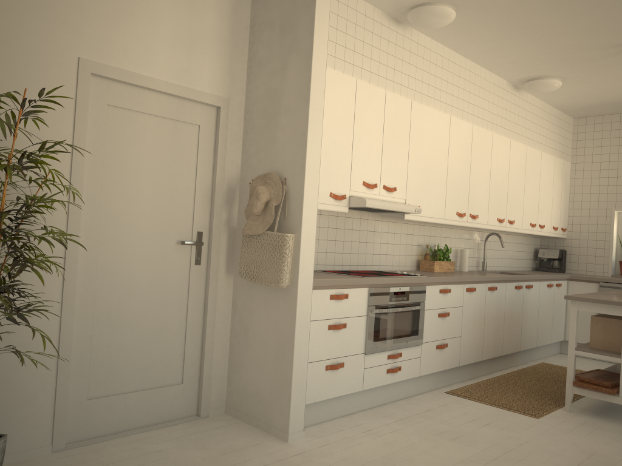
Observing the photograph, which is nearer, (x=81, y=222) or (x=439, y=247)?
(x=81, y=222)

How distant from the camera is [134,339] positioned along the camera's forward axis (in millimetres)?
3086

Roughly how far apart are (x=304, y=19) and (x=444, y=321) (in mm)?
2572

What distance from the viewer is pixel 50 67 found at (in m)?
2.68

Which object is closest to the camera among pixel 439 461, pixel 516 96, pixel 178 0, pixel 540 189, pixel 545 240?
pixel 439 461

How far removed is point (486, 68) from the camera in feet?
16.9

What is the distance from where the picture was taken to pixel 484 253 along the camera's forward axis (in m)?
5.81

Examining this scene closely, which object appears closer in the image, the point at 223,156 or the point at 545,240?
the point at 223,156

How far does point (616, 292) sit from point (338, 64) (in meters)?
3.21

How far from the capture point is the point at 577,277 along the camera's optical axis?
616 cm

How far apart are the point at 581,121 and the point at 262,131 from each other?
5.07 metres

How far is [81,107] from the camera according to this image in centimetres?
279

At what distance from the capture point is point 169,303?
3239 millimetres

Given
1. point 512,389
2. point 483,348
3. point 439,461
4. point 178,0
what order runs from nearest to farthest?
point 439,461, point 178,0, point 512,389, point 483,348

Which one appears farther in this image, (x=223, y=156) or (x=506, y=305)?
(x=506, y=305)

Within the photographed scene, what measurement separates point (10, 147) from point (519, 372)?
4629mm

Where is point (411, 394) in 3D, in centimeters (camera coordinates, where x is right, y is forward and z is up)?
(77, 415, -127)

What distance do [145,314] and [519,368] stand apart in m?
3.88

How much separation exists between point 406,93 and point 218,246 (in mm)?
1987

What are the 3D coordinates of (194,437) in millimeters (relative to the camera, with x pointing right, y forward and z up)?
(-662, 3065, -1189)

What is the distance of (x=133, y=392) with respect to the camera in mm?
3084

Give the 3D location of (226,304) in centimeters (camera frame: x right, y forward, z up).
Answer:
(-55, 350, -49)

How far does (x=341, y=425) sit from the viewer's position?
11.2 feet
